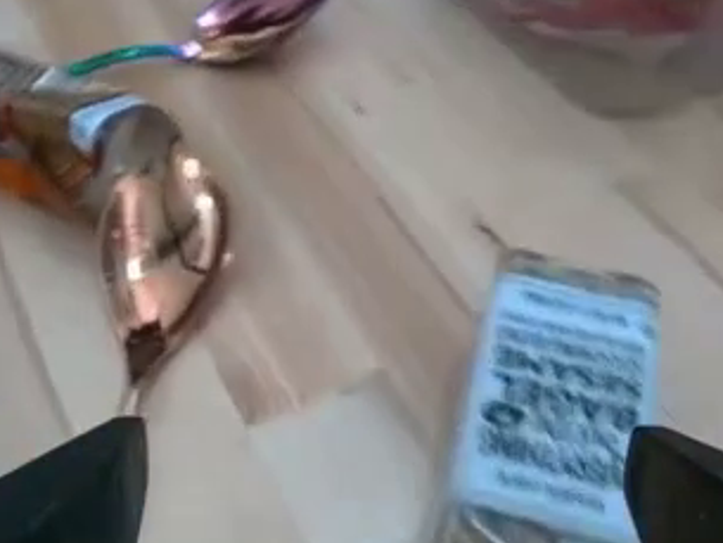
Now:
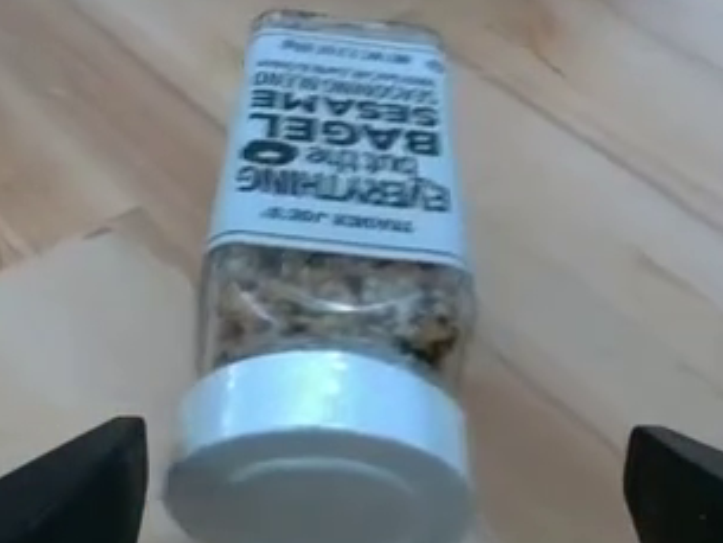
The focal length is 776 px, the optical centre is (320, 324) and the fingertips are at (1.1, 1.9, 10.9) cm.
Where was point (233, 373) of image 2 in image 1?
out of view
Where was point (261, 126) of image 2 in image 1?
[500, 387]
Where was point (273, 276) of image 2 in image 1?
[495, 530]
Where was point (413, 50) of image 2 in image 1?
[631, 310]
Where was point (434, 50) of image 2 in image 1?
[649, 311]
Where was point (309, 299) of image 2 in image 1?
out of view
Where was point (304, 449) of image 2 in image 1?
out of view
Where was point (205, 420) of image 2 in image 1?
out of view
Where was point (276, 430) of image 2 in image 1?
out of view
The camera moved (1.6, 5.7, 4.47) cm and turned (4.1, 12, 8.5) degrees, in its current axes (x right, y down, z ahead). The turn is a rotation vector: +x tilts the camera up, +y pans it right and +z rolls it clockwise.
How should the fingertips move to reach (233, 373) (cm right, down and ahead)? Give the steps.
Same point in image 1: out of view, so can't triangulate
Estimated depth: about 10.4 cm
Right of the camera = (x - centre x) * depth / focal length = (233 - 320) * 10.4 / 776 = -1.2 cm
Down from the camera = (y - centre y) * depth / focal length = (373 - 324) * 10.4 / 776 = 0.7 cm
Offset = (right, down, depth) - fingertips = (-1.2, 0.7, 10.4) - (1.1, 1.9, 10.9) = (-2.3, -1.2, -0.5) cm
Between the fingers? maybe
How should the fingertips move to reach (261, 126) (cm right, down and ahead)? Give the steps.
Same point in image 1: (500, 387)
Lens distortion: small
With the camera's turn undone = (500, 387) rotated by (-4.1, -12, -8.5) degrees = (347, 426)
Parallax in y = 426 - 126 = 300 px
Pixels from centre = 426 - 324 = 102 px
Depth = (focal length * move down - pixels from centre * move ahead) / parallax = (776 * 5.7 - 102 * 4.47) / 300 = (4423.2 - 455.94) / 300 = 3967.26 / 300 = 13.2 cm
Right of the camera = (x - centre x) * depth / focal length = (261 - 320) * 13.2 / 776 = -1.0 cm
Down from the camera = (y - centre y) * depth / focal length = (126 - 324) * 13.2 / 776 = -3.4 cm
Offset = (right, down, depth) - fingertips = (-1.0, -3.4, 13.2) - (1.1, 1.9, 10.9) = (-2.1, -5.3, 2.3) cm
Between the fingers? no
